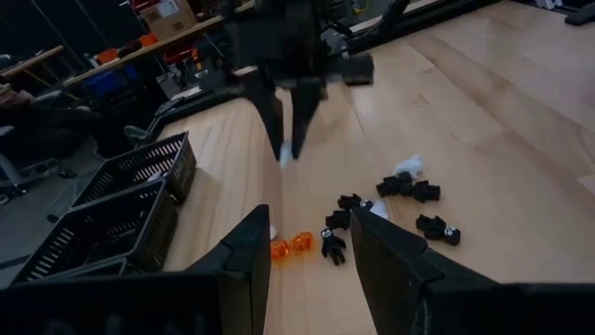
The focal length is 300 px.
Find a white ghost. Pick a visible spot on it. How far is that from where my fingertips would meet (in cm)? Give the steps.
Where the fingertips would meet: pixel (327, 223), depth ~ 11.0 cm
White ghost: pixel (412, 166), depth ~ 29.7 cm
Ahead = object depth - fingertip depth = 29.7 - 11.0 = 18.7 cm
Right of the fingertips ~ 10.1 cm
Down from the fingertips ~ -2.3 cm
Distance = sqrt(ahead**2 + right**2 + down**2) = sqrt(18.7**2 + 10.1**2 + (-2.3)**2) = 21.4 cm
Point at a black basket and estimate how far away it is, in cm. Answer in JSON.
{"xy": [121, 227], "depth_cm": 38.9}
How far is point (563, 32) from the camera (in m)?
0.396
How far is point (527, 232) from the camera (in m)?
0.215
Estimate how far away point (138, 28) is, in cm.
340.3
